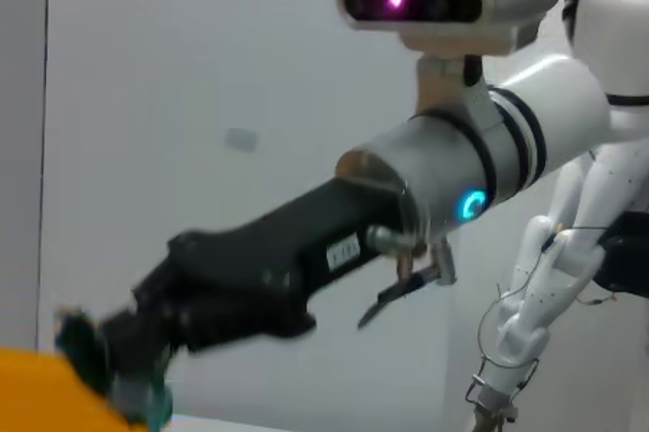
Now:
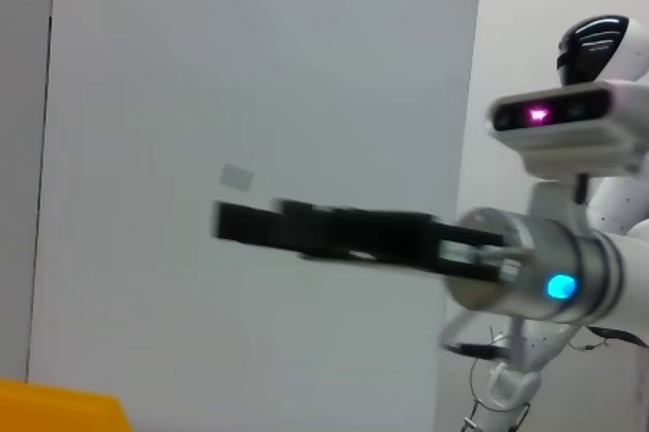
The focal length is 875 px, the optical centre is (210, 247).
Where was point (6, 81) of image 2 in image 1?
[5, 47]
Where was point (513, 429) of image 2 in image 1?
[521, 385]
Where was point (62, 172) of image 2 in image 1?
[65, 139]
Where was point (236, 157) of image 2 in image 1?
[240, 119]
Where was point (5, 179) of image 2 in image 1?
[7, 147]
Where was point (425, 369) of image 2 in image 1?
[435, 328]
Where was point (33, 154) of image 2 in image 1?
[35, 122]
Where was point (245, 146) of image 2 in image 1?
[249, 107]
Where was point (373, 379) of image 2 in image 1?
[383, 339]
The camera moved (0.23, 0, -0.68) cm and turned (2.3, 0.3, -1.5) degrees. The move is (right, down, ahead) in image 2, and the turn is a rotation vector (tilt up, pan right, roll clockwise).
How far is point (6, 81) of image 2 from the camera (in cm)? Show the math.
Match in image 1: (5, 47)
Lens distortion: small
Corrected for the turn = (5, 47) rotated by (-2.3, -0.3, 1.5) degrees = (7, 78)
Shift in y = 78 − 81 = -3 px, too small to triangulate
Depth ≈ 79.5 cm
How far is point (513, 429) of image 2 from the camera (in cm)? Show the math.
Match in image 1: (521, 385)
Lens distortion: small
Corrected for the turn = (521, 385) rotated by (-2.3, -0.3, 1.5) degrees = (514, 429)
Shift in x = 514 − 513 = 1 px, too small to triangulate
Depth ≈ 198.2 cm
